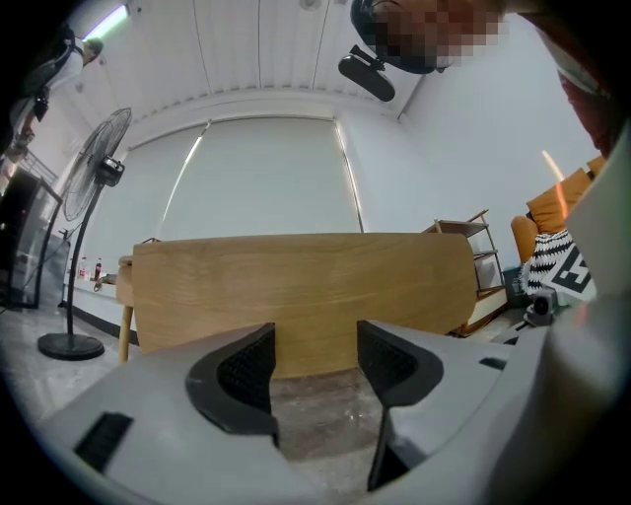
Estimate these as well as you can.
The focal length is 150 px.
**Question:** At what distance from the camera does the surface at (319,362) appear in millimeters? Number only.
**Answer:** 94

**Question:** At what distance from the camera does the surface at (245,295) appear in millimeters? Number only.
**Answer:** 96

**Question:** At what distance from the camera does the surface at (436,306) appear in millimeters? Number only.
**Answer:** 112

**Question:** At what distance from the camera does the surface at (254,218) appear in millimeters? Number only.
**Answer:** 1115

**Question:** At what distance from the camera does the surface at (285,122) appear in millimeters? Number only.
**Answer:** 1541

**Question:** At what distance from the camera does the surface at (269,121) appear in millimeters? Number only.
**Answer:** 1519

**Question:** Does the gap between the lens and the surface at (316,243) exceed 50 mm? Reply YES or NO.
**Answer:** YES

